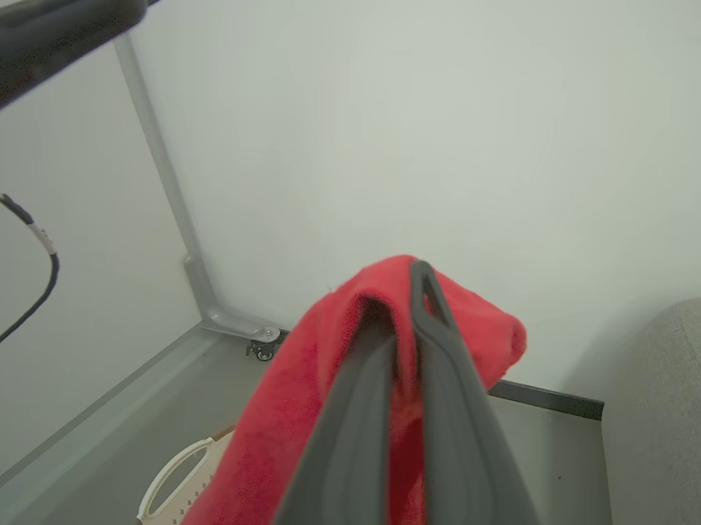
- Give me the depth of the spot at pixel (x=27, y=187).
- It's roughly 0.572 m from the lens.
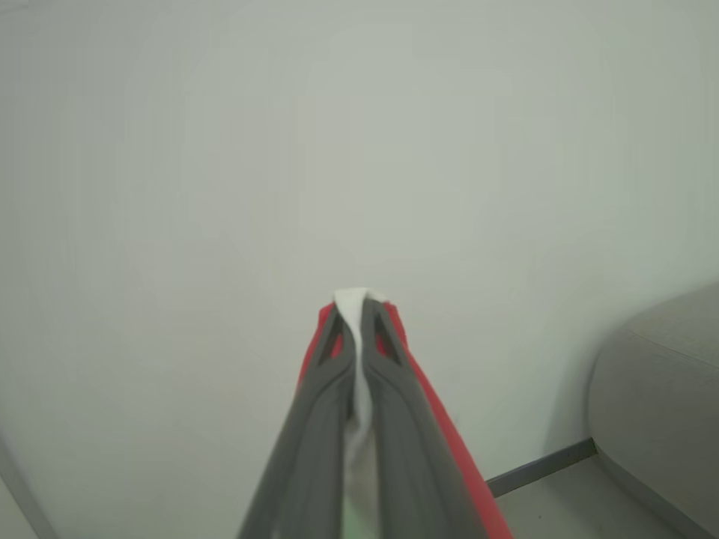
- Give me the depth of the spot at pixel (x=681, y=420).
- It's roughly 0.466 m from the lens.
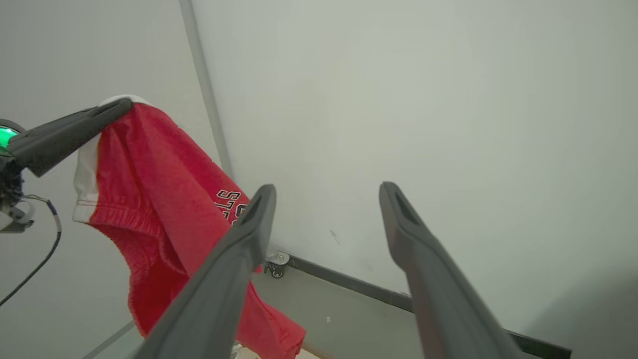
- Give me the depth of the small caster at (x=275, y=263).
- It's roughly 0.782 m from the lens.
